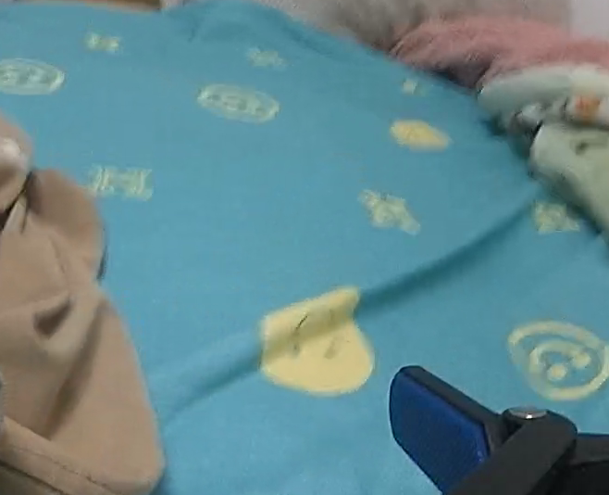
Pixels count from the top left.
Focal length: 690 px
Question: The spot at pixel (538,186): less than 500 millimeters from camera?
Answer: no

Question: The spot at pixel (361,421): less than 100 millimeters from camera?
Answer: no

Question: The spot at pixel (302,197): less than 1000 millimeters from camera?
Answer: yes

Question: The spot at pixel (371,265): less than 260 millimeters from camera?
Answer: no

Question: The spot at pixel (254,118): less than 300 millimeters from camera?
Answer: no

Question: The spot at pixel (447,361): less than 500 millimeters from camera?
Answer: yes

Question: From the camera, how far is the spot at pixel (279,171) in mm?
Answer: 524 millimeters

